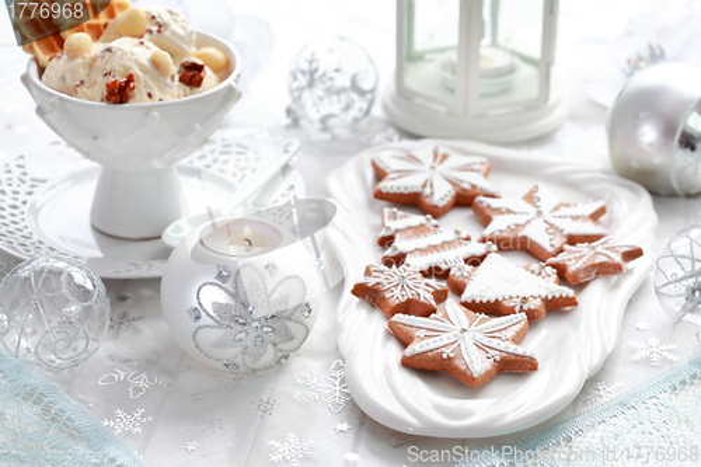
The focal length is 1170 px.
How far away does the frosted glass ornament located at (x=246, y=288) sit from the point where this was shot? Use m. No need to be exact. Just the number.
0.69
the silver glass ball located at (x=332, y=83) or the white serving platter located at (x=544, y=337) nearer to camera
white serving platter
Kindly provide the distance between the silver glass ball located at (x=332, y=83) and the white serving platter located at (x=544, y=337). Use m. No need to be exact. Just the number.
0.34
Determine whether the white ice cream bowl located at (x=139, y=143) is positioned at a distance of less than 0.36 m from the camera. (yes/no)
No.
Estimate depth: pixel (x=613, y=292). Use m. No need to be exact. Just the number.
0.77
